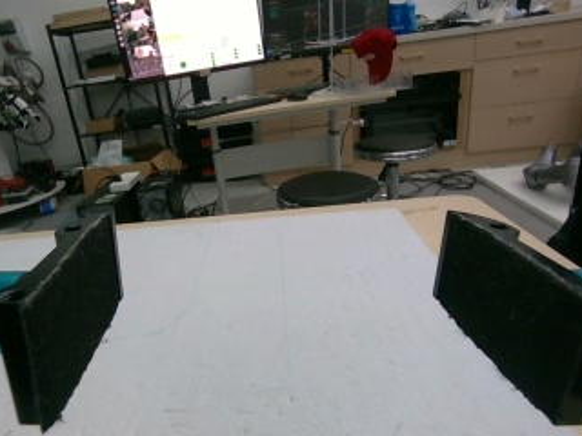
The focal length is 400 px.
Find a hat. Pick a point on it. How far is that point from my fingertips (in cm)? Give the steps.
Where the fingertips would meet: pixel (267, 240), depth ≈ 11.2 cm
Hat: pixel (373, 42), depth ≈ 146.2 cm
Ahead = object depth − fingertip depth = 146.2 − 11.2 = 135.0 cm
Right of the fingertips ≈ 50.3 cm
Down from the fingertips ≈ -65.6 cm
Total distance = √(ahead² + right² + down²) = √(135.0² + 50.3² + (-65.6)²) = 158.3 cm
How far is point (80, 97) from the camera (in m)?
3.357
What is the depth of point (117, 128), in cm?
311.8
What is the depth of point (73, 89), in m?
3.322
